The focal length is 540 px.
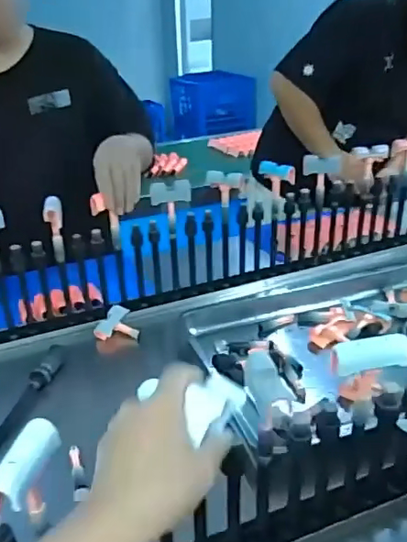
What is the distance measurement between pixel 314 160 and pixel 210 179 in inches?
9.44

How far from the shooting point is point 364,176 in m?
1.207

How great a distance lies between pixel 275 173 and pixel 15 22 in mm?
625

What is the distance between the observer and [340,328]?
988 mm

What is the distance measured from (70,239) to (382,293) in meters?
0.625

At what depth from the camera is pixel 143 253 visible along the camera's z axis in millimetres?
1068

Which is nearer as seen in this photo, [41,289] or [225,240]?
[41,289]

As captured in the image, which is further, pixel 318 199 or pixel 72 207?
pixel 318 199

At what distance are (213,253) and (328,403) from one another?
0.599 m

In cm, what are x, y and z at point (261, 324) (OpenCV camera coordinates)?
(11.0, 10.1, 103.1)

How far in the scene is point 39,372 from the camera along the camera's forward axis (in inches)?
34.38

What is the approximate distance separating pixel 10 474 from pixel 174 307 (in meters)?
0.687

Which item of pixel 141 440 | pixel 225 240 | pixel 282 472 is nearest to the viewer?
pixel 141 440

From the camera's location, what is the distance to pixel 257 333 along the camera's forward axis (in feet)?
3.349

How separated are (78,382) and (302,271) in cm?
55.2

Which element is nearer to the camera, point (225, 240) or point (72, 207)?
point (72, 207)

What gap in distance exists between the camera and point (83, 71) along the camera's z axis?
1.207 meters

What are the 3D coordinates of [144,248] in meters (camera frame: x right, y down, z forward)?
(-0.116, -0.044, 1.063)

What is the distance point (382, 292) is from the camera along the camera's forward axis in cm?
111.6

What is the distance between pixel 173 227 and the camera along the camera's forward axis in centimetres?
106.9

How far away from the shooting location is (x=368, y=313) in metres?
1.025

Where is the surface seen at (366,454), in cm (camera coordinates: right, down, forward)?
(18.4, 20.8, 61.4)

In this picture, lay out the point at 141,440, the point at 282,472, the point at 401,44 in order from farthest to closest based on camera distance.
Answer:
the point at 401,44 > the point at 282,472 > the point at 141,440
